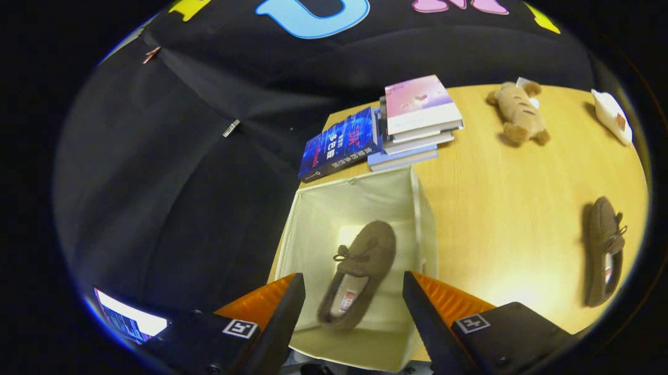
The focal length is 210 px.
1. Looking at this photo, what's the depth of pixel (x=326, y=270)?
It's roughly 13.9 inches from the lens.
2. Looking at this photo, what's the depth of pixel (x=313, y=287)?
It's roughly 12.3 inches from the lens.
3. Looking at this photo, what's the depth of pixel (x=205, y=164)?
It's roughly 31.7 inches from the lens.
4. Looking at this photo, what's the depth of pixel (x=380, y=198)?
It's roughly 12.1 inches from the lens.
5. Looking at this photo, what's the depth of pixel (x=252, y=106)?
It's roughly 34.4 inches from the lens.
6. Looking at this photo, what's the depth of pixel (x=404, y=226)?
It's roughly 14.1 inches from the lens.
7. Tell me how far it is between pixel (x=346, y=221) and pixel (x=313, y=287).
About 6.4 inches apart.
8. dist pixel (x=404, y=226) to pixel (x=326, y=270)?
Approximately 6.8 inches.
